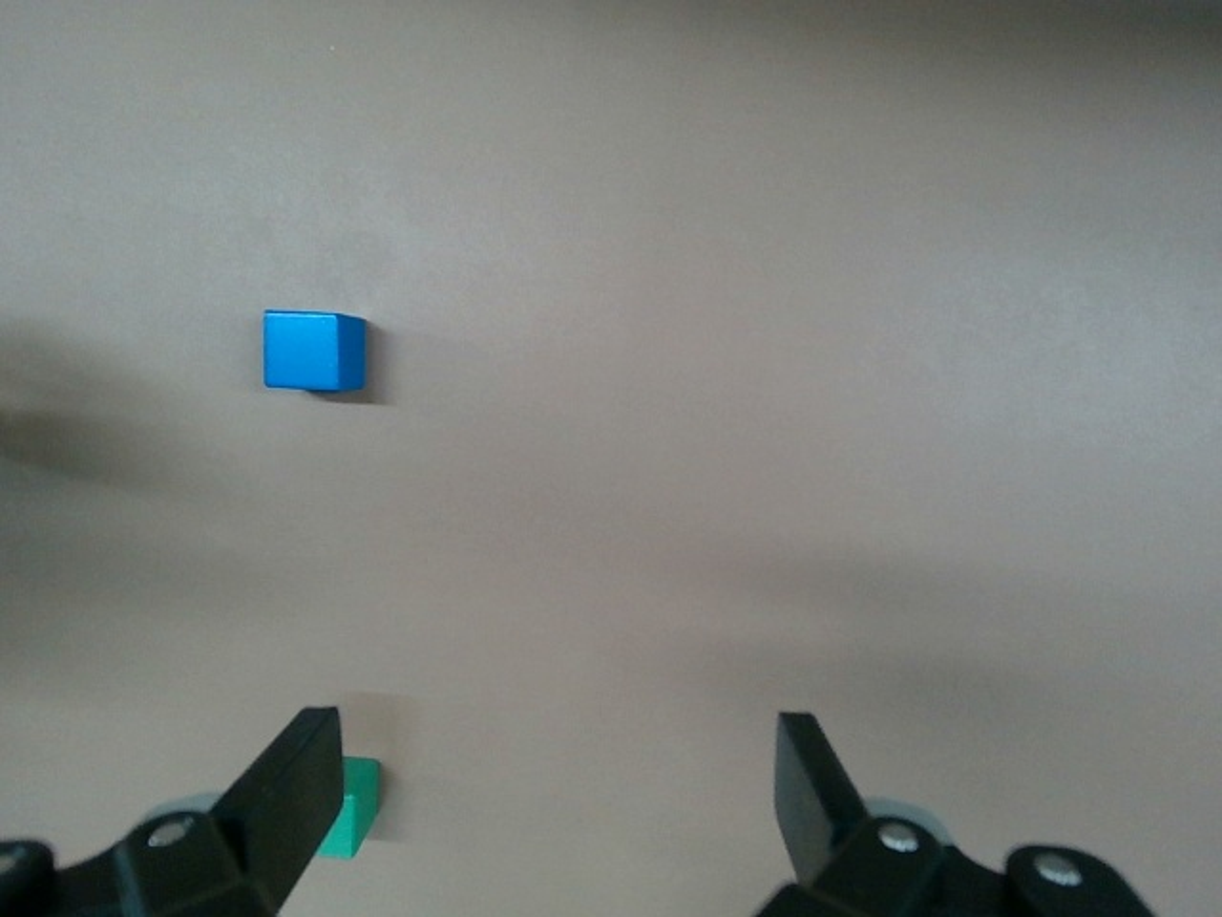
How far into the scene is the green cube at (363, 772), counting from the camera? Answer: Maybe 54.7 cm.
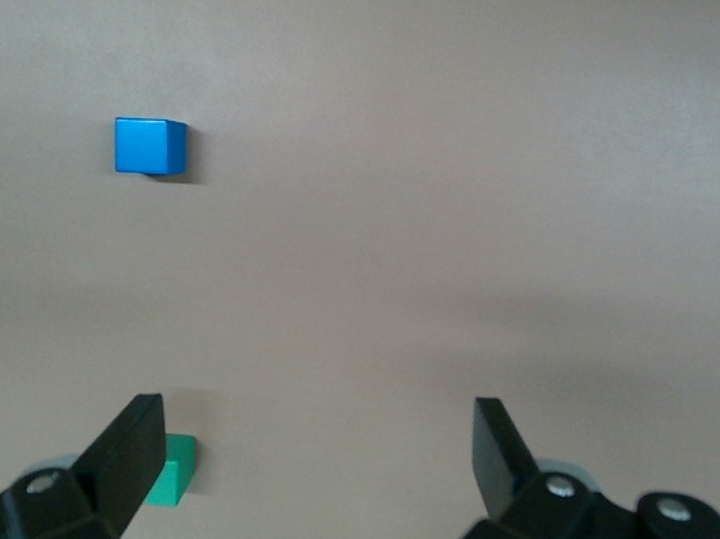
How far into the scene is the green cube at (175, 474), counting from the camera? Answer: Maybe 51.6 cm.
